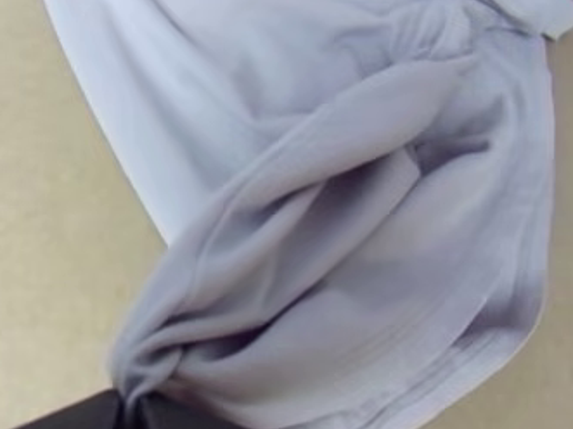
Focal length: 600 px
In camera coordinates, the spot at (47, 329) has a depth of 0.239 m.
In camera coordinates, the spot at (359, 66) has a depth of 0.312 m.
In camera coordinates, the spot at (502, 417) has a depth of 0.288 m.
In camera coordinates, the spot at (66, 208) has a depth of 0.262 m.
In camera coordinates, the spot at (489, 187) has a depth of 0.295 m.
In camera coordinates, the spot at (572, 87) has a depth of 0.407 m.
